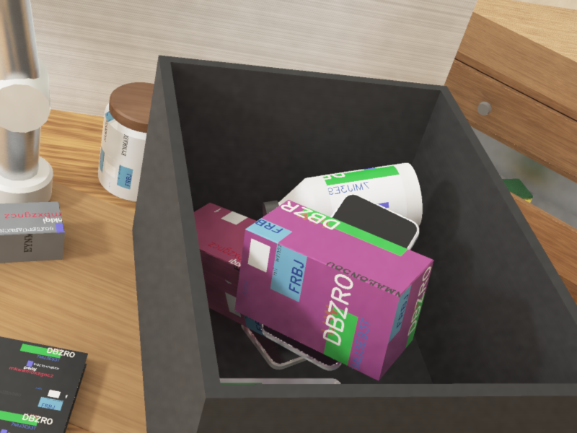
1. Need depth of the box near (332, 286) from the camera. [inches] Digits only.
24.7
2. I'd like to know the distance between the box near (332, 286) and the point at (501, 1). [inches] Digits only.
129.4
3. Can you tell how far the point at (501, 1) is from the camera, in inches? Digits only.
143.5
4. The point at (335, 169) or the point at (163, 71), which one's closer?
point at (163, 71)
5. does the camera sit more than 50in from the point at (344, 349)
No
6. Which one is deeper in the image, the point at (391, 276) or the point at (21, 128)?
point at (21, 128)
